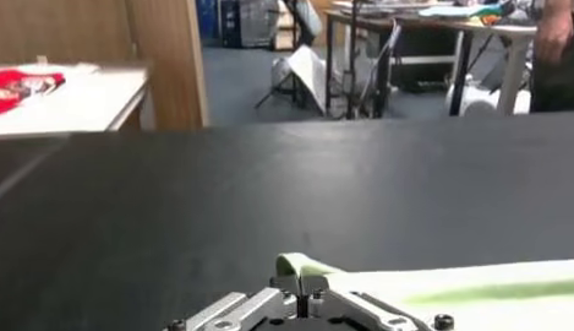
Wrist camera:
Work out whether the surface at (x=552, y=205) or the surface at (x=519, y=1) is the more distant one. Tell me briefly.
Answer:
The surface at (x=519, y=1) is the more distant one.
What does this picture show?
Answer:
A metal gripper pinches a light green cloth over a black tabletop, with cluttered desks, equipment and part of a person in the background.
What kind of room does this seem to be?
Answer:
A cluttered workshop or lab
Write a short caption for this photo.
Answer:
A robot gripper holds the edge of a pale green cloth at a dark table.
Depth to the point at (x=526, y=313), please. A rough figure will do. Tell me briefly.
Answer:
Its depth is about 0.23 m.
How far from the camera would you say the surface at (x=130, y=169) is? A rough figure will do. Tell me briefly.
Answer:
It's about 0.43 m away.
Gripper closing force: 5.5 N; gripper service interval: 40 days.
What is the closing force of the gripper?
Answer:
The gripper's closing force is 5.5 N.
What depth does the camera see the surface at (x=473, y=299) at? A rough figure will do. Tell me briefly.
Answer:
Roughly 0.26 m.
